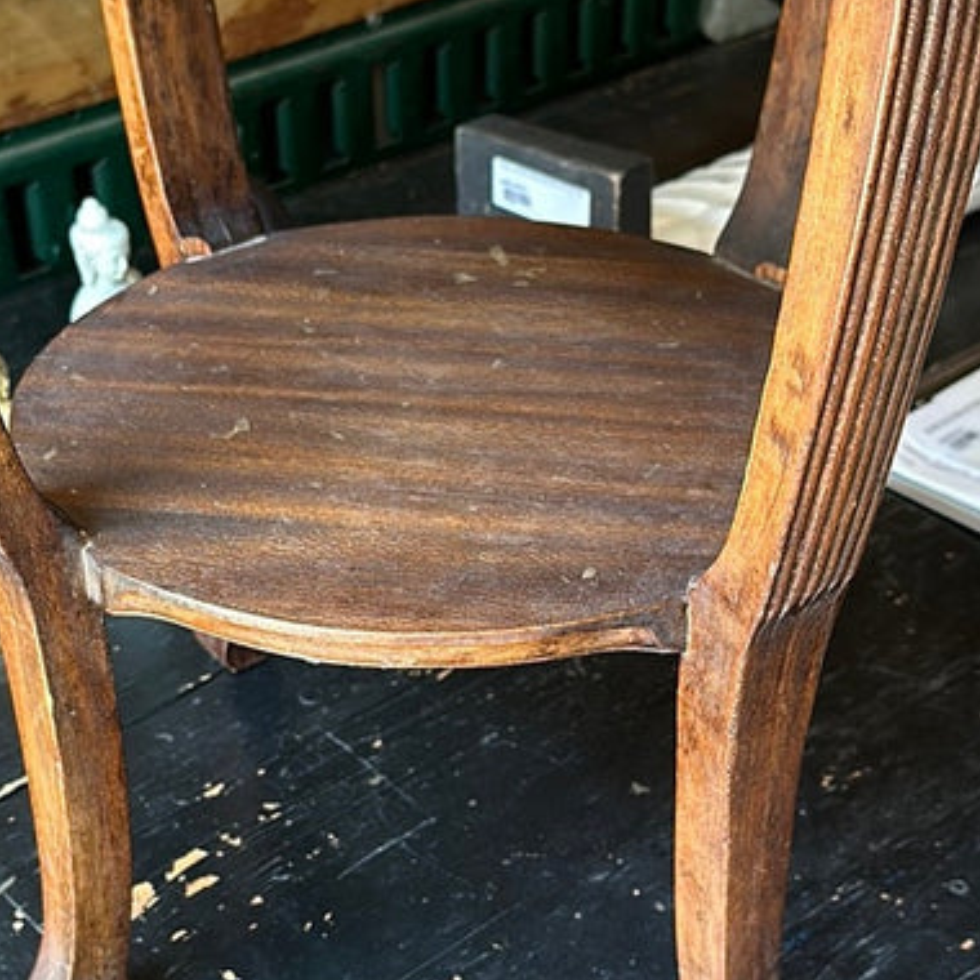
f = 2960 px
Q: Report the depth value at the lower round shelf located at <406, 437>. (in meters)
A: About 1.032 m.
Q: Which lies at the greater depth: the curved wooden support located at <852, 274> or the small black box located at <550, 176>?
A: The small black box is farther.
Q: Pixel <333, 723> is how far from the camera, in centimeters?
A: Pixel <333, 723> sits about 123.8 cm away.
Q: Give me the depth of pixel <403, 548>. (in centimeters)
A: Its depth is about 97.1 cm.
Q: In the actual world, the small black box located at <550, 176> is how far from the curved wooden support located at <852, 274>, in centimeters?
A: 59.9 cm or so.
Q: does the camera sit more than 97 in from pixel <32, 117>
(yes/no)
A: No
